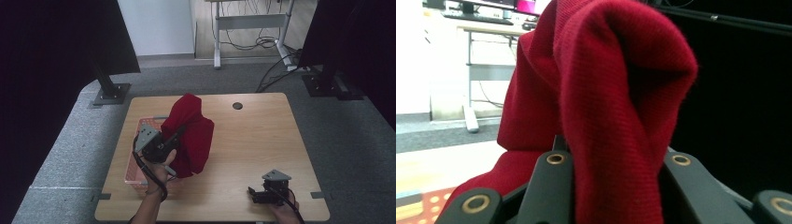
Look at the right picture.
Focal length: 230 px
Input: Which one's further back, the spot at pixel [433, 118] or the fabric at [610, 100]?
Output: spot at pixel [433, 118]
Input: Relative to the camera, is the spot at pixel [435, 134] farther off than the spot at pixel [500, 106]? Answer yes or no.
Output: No
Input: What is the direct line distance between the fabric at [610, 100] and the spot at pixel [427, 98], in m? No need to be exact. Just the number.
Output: 2.0
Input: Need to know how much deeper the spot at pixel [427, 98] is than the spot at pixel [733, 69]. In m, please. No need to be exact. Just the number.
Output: 0.5
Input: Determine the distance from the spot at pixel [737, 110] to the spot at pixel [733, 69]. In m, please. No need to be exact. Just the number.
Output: 0.2
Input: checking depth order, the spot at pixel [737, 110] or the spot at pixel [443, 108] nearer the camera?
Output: spot at pixel [737, 110]
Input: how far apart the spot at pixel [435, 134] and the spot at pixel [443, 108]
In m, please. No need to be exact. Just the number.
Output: 0.3
